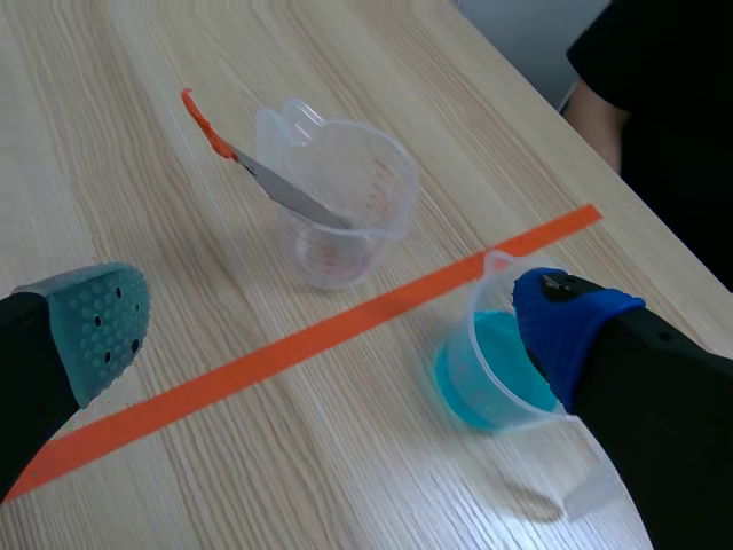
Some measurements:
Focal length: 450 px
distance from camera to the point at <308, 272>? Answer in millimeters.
320mm

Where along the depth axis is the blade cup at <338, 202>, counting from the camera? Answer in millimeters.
368mm

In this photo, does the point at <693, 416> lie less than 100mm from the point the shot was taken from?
yes

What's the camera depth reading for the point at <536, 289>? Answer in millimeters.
103mm

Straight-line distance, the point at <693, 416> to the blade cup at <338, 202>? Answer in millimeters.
323mm

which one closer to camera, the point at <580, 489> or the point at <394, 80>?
the point at <580, 489>

